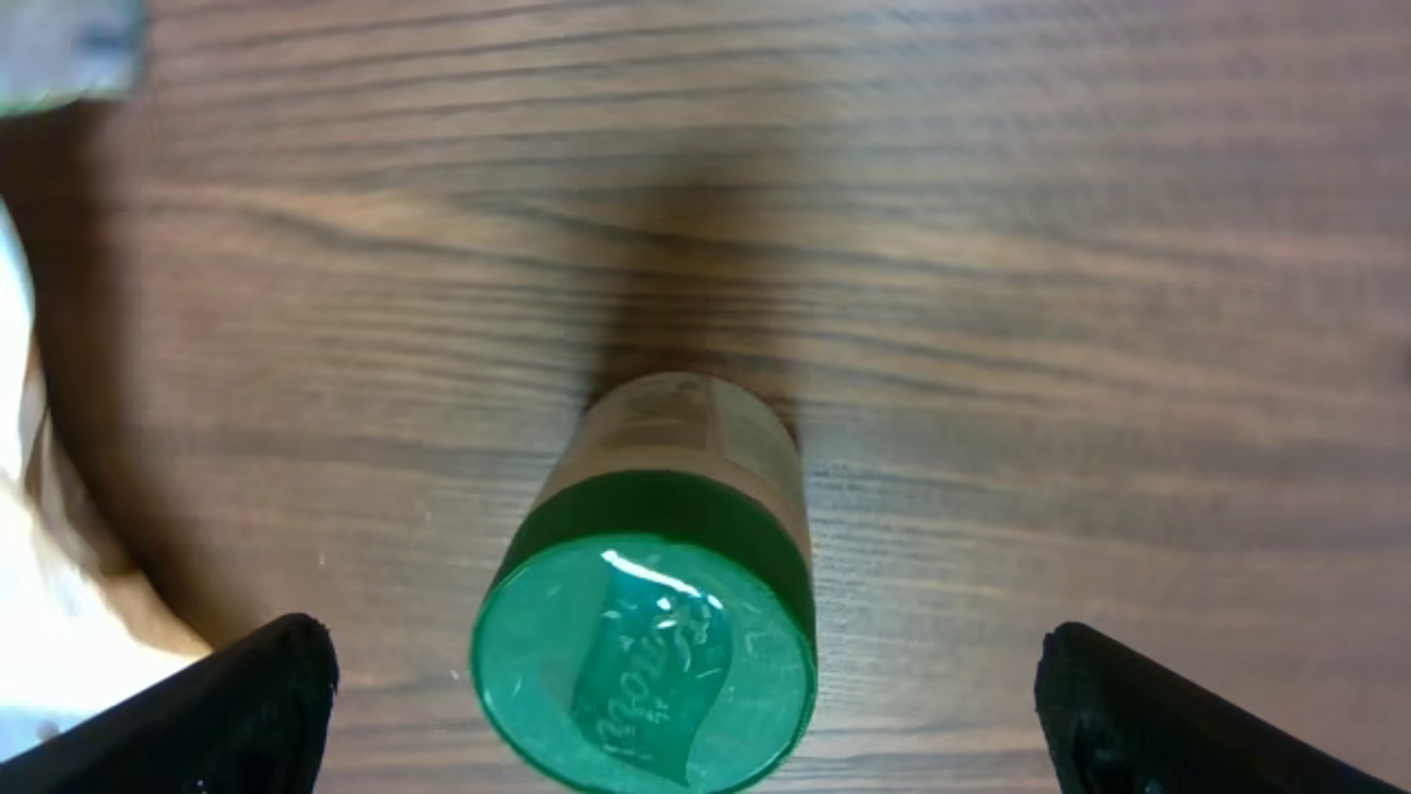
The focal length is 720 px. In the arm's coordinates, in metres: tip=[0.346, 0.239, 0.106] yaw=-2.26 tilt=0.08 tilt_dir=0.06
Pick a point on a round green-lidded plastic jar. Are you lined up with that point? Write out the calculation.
Round green-lidded plastic jar: pixel (644, 642)
Going straight down, the gripper lands at: (708, 535)
Gap right in the image ≈ -0.010 m
Gap up in the image ≈ -0.017 m
Image right, in the arm's axes = (cos(yaw), sin(yaw)) = (cos(-2.26), sin(-2.26)) = (-0.636, -0.772)
Image up, in the arm's axes = (-sin(yaw), cos(yaw)) = (0.772, -0.636)
Move = gap right * image right + gap up * image up = -0.010 * (-0.636, -0.772) + (-0.017) * (0.772, -0.636) = (-0.007, 0.019) m
New position = tip + move = (0.346, 0.239) + (-0.007, 0.019) = (0.339, 0.258) m
Distance to move = sqrt((-0.007)^2 + 0.019^2) = 0.02025 m
Lined up (within 0.02 m)? 0.02025 >= 0.02, so no
